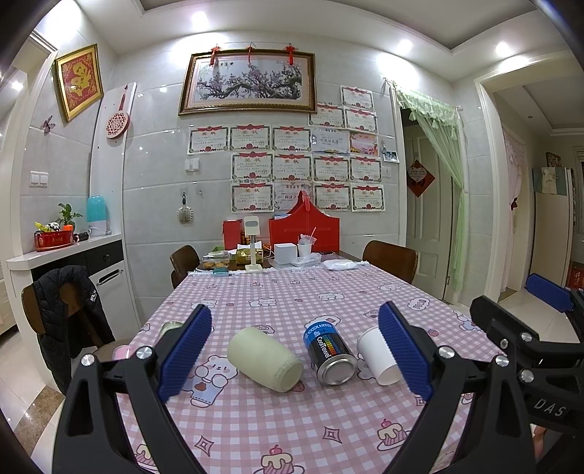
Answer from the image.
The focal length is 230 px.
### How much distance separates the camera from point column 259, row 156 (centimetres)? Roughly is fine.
138

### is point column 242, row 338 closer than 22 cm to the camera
nope

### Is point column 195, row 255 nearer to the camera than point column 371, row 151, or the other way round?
point column 195, row 255

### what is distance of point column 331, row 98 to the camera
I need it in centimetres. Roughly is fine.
139

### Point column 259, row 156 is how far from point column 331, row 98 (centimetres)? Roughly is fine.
71

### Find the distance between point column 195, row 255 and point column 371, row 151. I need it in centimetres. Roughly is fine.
139

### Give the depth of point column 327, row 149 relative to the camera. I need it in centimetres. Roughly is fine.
145

